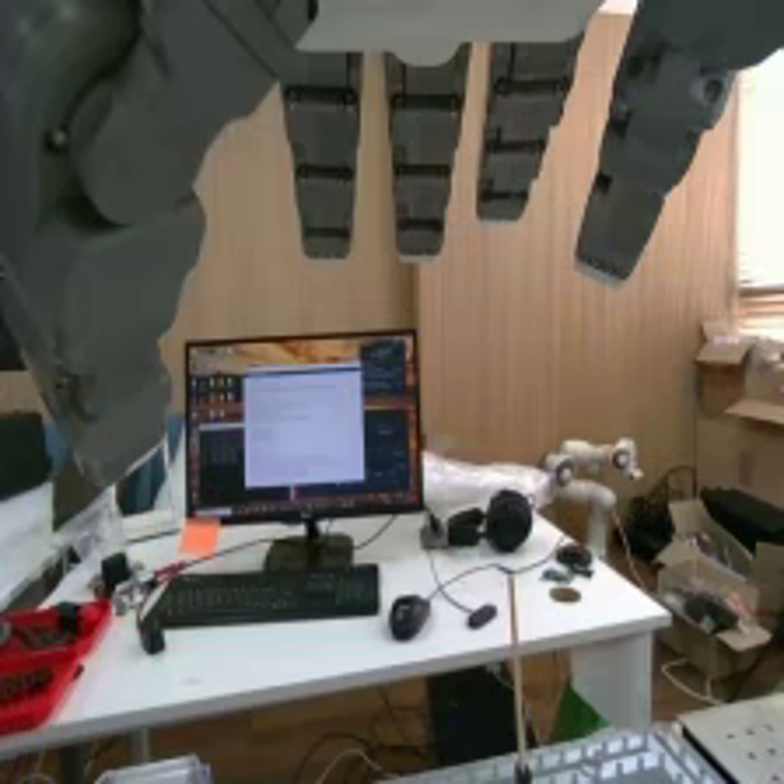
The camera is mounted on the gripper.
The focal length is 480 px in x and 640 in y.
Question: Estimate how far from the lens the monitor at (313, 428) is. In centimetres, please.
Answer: about 110.3 cm

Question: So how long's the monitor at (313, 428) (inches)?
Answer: about 20.7 in

